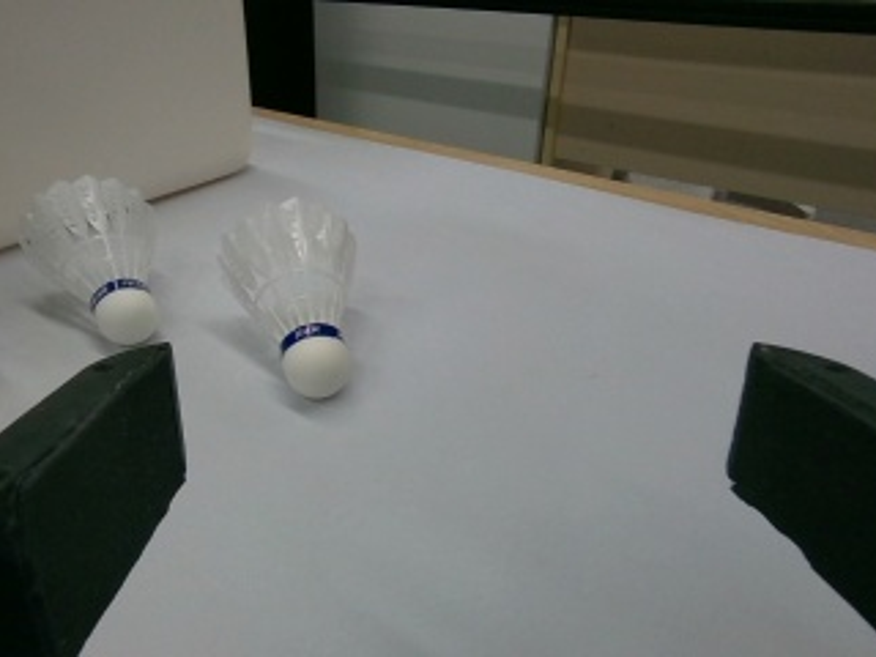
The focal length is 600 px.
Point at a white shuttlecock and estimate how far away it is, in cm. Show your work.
Position in the image: (88, 223)
Edges: (68, 291), (150, 209)
Size in the image = sqrt((150 - 68)**2 + (291 - 209)**2) = 116 px
Physical size ~ 5.6 cm
Depth = focal length * physical size / size in the image = 600 * 5.6 / 116 = 29.0 cm
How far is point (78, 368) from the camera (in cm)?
24.9
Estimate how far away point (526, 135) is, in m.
1.52
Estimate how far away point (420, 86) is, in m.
1.61
